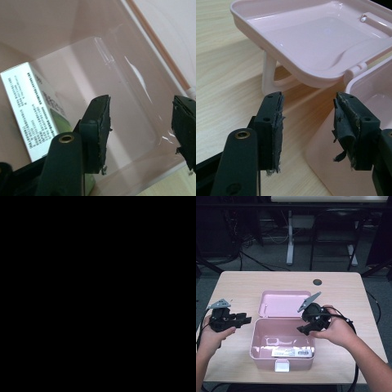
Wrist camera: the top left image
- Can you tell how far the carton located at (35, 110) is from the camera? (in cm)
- 17.1 cm
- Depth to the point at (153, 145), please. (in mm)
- 241 mm
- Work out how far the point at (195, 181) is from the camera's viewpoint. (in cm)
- 22.4 cm
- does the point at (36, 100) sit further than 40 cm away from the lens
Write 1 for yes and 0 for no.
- 0
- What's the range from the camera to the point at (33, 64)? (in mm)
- 294 mm
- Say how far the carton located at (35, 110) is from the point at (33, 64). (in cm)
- 14.5 cm
